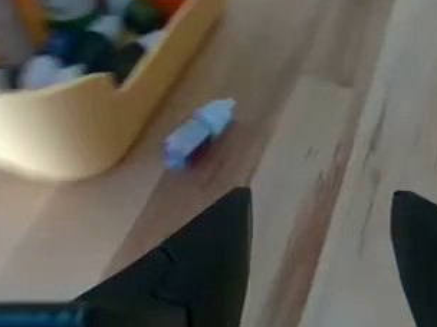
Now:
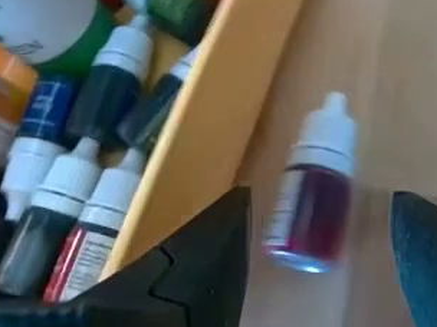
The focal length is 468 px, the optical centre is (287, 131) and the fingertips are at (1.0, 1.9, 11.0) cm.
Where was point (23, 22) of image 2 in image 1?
out of view
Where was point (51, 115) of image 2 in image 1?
[63, 49]
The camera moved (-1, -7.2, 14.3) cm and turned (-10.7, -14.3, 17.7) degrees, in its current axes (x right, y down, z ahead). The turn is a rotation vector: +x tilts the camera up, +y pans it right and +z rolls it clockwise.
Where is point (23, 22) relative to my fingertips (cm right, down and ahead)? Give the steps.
In image 1: out of view, so can't triangulate
Depth ~ 12.4 cm
Right of the camera = (x - centre x) * depth / focal length = (23 - 287) * 12.4 / 468 = -7.0 cm
Down from the camera = (y - centre y) * depth / focal length = (22 - 131) * 12.4 / 468 = -2.9 cm
Offset = (right, down, depth) - fingertips = (-7.0, -2.9, 12.4) - (1.0, 1.9, 11.0) = (-8.0, -4.8, 1.4) cm
Would closing now pinch that exact spot? no
